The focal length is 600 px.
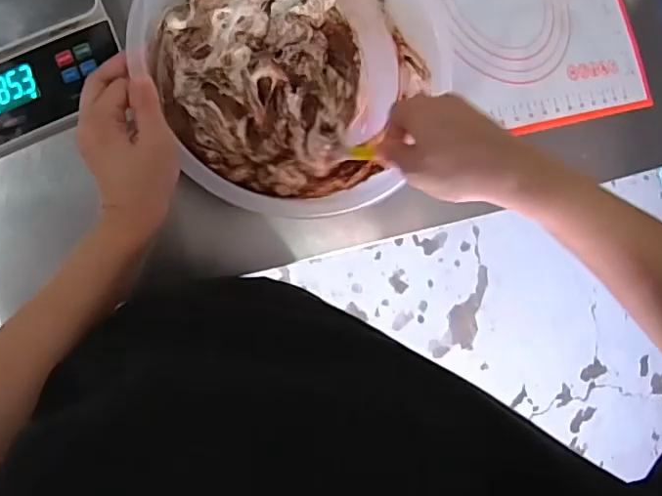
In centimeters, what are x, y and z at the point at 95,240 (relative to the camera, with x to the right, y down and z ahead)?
(-14.8, -0.4, 35.8)

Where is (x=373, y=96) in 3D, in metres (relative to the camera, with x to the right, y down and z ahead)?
(0.040, -0.133, 0.523)

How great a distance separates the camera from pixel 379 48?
1.665 ft

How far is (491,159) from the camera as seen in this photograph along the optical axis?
34.4 centimetres

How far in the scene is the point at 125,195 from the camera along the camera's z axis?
0.368 meters

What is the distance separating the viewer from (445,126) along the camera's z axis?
0.361 meters

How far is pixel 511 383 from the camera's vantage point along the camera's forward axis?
1642 millimetres

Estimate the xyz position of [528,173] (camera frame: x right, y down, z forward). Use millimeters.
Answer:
(116, -42, 336)

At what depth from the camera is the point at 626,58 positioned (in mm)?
663

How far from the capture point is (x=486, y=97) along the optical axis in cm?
59.1

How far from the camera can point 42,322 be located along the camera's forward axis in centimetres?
32.7

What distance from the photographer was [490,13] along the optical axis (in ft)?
1.957
